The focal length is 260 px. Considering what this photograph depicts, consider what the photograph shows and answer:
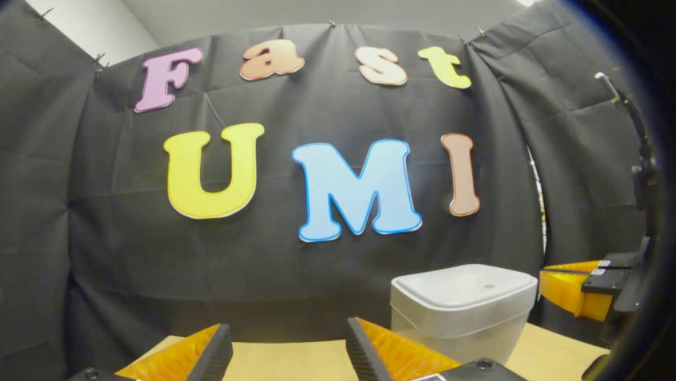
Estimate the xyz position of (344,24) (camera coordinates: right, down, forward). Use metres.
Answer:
(0.092, -0.948, 1.032)

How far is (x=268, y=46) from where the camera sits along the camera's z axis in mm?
927

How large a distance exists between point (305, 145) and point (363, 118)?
256 millimetres

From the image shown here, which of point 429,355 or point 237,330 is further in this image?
point 237,330

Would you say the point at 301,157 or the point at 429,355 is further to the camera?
the point at 301,157

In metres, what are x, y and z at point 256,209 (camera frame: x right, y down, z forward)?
(-0.256, 0.067, 0.774)

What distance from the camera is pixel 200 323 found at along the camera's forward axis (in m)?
0.660

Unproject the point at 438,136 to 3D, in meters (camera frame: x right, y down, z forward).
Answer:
(0.417, -0.252, 0.969)

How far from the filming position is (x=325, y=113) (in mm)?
890

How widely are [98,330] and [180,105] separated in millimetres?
1146

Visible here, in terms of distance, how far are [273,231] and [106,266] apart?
688mm

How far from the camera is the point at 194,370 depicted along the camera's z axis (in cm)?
7.1

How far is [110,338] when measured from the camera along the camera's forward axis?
543 mm

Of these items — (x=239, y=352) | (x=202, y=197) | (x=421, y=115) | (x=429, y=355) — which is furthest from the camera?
(x=421, y=115)

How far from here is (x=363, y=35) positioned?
1037mm

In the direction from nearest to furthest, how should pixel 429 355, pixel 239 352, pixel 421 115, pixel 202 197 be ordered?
pixel 429 355 < pixel 239 352 < pixel 202 197 < pixel 421 115

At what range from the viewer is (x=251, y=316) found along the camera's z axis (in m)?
0.700

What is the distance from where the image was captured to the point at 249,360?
0.531m

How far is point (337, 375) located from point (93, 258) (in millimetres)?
986

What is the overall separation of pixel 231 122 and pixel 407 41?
1.008 metres

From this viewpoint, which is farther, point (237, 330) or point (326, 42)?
point (326, 42)

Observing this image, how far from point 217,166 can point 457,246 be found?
3.057ft

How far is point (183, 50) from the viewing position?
0.870m
